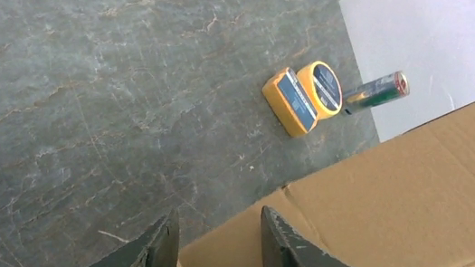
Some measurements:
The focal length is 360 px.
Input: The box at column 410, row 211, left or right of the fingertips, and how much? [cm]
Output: I'd say 7.5 cm to the right.
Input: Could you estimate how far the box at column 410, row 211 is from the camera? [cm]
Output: 13.7 cm from the camera.
